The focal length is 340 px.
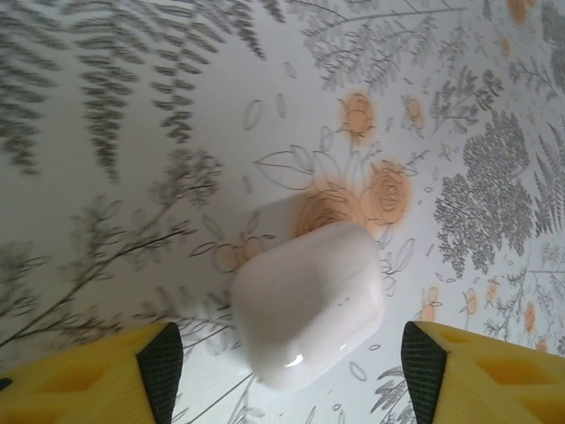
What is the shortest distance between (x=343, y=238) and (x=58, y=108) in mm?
89

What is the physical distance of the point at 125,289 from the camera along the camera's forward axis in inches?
3.62

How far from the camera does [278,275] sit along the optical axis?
10.0cm

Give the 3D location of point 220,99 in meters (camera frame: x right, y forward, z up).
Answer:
(-0.021, 0.112, 0.037)

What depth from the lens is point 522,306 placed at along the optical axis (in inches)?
9.83

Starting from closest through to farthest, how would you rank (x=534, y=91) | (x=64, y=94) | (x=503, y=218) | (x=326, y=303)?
(x=64, y=94) < (x=326, y=303) < (x=503, y=218) < (x=534, y=91)

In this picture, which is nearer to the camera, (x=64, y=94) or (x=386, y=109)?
(x=64, y=94)

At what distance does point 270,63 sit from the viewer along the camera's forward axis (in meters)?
0.125

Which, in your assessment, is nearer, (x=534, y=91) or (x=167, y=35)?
(x=167, y=35)

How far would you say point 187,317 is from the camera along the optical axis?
0.333 ft

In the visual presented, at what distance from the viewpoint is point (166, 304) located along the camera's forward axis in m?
0.098

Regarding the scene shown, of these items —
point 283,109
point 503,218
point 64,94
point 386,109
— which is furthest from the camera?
point 503,218

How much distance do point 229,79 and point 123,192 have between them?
0.169 feet

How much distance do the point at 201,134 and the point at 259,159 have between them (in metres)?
0.022

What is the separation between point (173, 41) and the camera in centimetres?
10.4

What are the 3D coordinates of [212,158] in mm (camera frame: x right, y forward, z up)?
(-23, 109, 17)

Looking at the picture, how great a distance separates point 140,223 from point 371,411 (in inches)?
4.88

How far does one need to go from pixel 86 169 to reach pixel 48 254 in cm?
2.3

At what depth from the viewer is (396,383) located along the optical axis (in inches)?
6.22

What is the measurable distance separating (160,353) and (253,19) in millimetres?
111

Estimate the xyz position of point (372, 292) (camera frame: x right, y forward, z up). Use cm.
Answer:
(3.1, 12.0, -2.8)

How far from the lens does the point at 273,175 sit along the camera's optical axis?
0.404 feet
